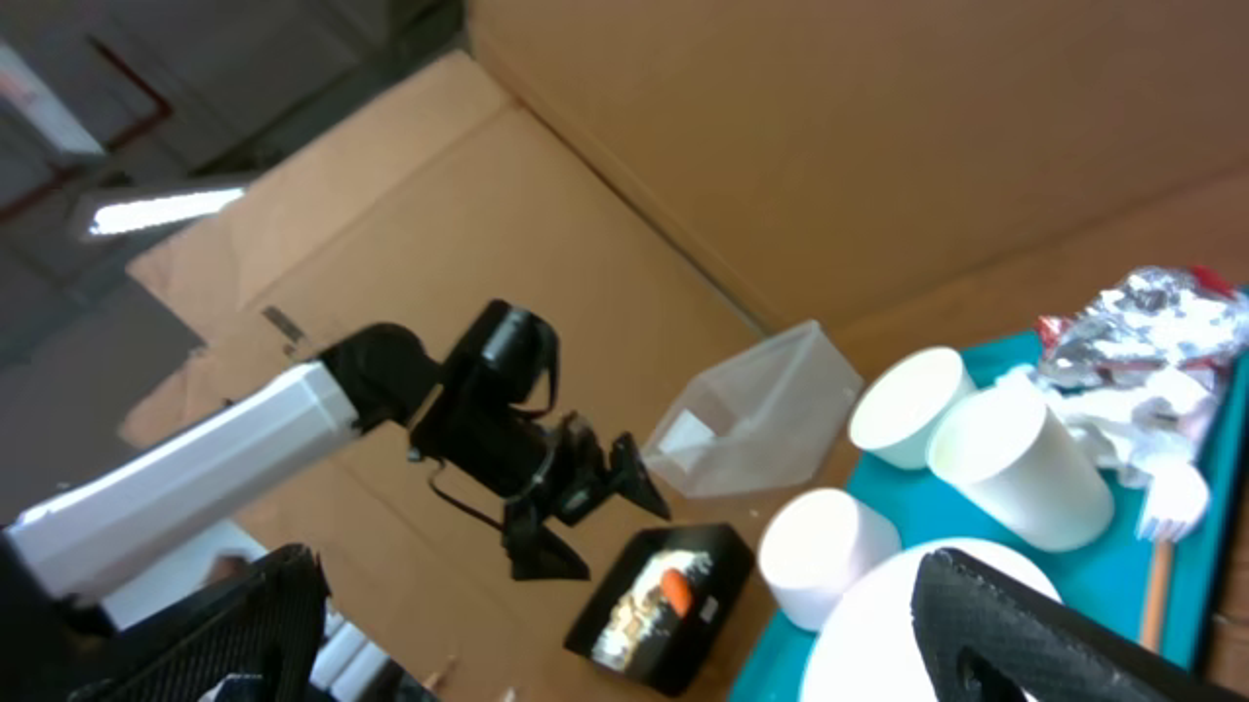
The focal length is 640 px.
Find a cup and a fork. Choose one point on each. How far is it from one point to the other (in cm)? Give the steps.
Cup: pixel (826, 543), depth ≈ 48.9 cm
Fork: pixel (1177, 494), depth ≈ 33.5 cm
Difference across the image ≈ 15.6 cm
Depth difference = 48.9 − 33.5 = 15.4 cm
Total distance = √(difference across the image² + depth difference²) = √(15.6² + 15.4²) = 21.9 cm
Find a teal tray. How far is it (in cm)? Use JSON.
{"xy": [1099, 574], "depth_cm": 35.3}
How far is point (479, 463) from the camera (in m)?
0.459
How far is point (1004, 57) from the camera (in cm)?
55.4
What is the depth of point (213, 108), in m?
2.727
